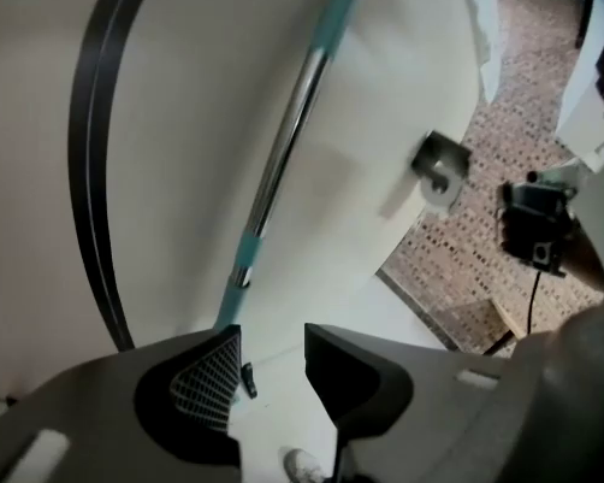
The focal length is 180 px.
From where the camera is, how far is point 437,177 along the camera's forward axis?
1.179 ft

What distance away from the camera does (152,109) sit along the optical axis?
3.24 inches

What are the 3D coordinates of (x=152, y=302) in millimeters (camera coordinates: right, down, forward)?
(-200, 87, 190)

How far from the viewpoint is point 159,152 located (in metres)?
0.104

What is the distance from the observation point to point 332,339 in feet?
0.268

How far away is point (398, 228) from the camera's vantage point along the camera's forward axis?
64.4 centimetres

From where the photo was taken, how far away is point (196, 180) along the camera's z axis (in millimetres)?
138

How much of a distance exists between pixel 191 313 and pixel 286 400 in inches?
32.79

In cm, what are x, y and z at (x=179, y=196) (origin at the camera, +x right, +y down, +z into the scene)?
(-10.8, -4.0, 13.7)

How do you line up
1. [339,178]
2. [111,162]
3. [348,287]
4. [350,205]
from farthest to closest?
[348,287]
[350,205]
[339,178]
[111,162]

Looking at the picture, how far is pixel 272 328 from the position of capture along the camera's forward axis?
535mm

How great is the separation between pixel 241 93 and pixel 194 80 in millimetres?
38

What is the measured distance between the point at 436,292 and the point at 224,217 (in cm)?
243.1

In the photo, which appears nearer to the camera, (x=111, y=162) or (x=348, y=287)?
(x=111, y=162)

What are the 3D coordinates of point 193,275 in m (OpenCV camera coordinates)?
(-0.139, 0.045, 0.206)

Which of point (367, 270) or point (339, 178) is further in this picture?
point (367, 270)

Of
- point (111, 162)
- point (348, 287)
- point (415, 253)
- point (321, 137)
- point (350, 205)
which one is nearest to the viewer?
point (111, 162)

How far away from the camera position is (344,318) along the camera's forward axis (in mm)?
1331

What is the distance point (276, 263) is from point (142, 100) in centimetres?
27.1

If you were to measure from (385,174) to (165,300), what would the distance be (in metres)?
0.433

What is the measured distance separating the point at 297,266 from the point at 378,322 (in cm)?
151.0

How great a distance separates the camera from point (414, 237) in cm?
204.4

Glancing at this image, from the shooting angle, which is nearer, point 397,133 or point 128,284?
point 128,284
